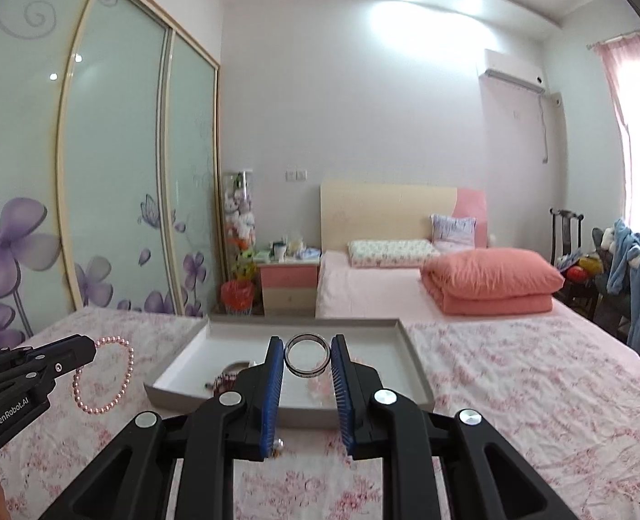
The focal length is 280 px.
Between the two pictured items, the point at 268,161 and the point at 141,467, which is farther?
the point at 268,161

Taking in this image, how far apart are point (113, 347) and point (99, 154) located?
103.6 centimetres

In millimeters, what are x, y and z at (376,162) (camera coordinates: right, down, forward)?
(469, -808, 2208)

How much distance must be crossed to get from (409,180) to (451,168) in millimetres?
415

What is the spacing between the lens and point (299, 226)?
7.694 feet

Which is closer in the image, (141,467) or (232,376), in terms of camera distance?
(141,467)

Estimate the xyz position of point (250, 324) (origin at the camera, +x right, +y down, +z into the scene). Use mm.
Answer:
(-115, 106, 444)

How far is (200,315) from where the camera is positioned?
191.4cm

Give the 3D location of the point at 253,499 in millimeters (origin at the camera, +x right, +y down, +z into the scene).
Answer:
(-52, 195, 162)

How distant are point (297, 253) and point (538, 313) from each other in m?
1.72

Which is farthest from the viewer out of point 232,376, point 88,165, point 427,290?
point 427,290

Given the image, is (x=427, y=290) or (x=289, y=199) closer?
(x=427, y=290)

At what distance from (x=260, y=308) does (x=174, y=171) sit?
1257 millimetres

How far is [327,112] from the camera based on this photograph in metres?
2.13

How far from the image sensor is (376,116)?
2.12m

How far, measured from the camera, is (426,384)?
0.27m

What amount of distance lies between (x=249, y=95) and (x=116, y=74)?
137.9 cm

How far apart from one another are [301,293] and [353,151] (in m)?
1.23

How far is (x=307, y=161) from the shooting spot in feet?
7.31

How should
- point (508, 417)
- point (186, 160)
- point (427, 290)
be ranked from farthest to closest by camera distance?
point (186, 160) → point (427, 290) → point (508, 417)

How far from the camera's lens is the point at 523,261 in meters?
1.11

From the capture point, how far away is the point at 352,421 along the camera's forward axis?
7.0 cm

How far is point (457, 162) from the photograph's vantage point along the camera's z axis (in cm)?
216.6
